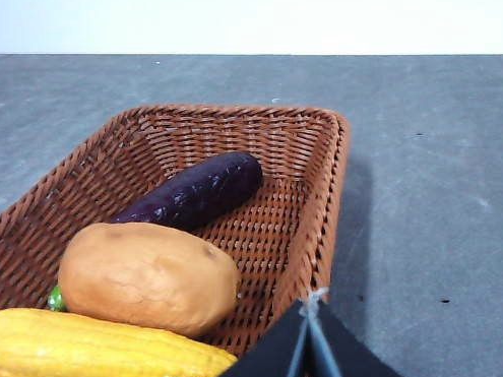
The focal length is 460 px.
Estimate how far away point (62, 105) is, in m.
0.554
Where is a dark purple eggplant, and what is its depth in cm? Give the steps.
Position in the image: (214, 186)
Opposite edges: (175, 175), (201, 224)
Span in pixels = sqrt((201 - 175)**2 + (224 - 175)**2) = 55 px
Real span ~ 3.9 cm
Depth = focal length * real span / span in pixels = 460 * 3.9 / 55 = 32.6 cm
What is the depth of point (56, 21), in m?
0.700
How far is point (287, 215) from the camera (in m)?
0.348
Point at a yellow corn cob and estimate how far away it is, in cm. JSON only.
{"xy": [40, 353], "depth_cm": 19.5}
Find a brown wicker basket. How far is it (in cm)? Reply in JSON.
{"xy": [279, 237], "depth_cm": 32.7}
